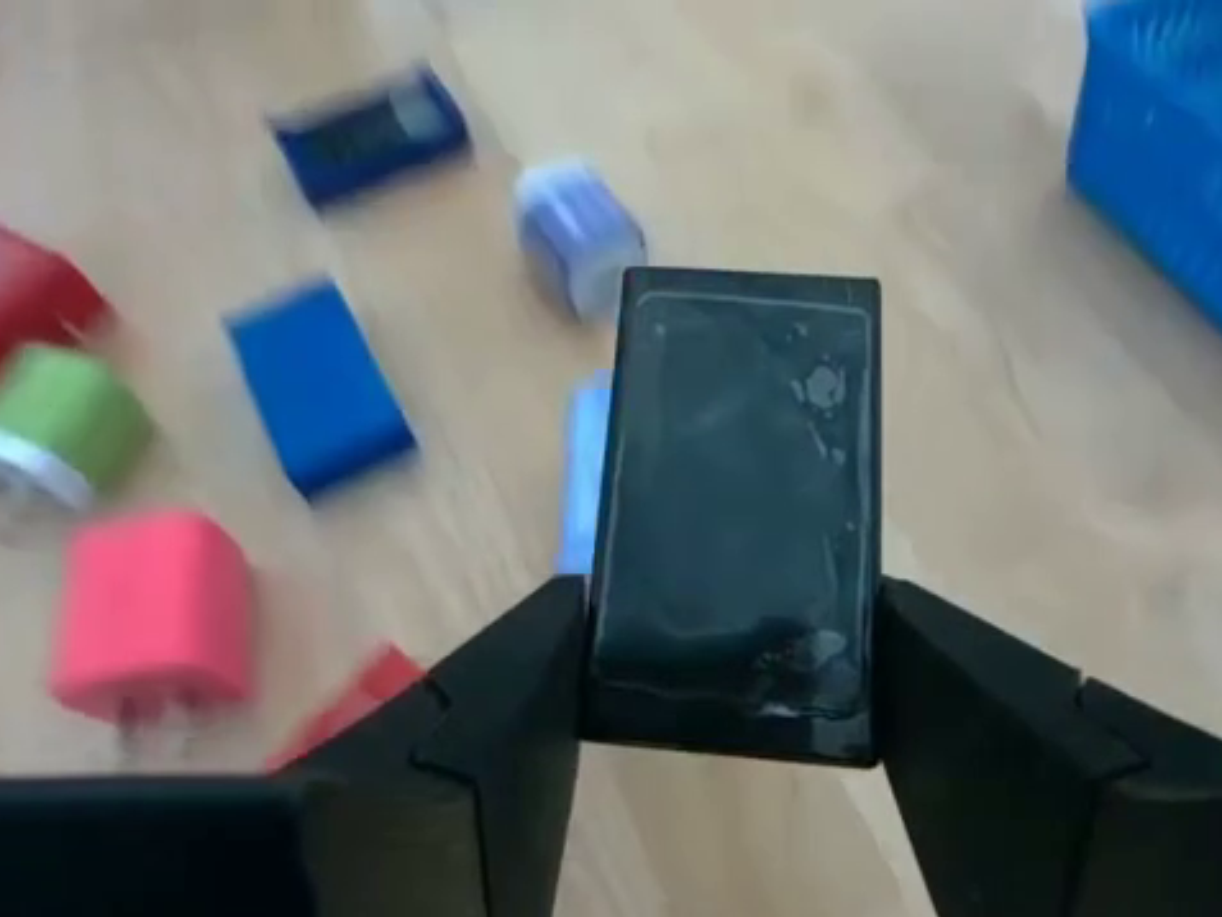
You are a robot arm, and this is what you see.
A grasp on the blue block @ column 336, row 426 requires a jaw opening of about 33 mm.
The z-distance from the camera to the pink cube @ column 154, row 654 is 175 mm.
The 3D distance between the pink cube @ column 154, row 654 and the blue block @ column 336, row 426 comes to 73 mm.
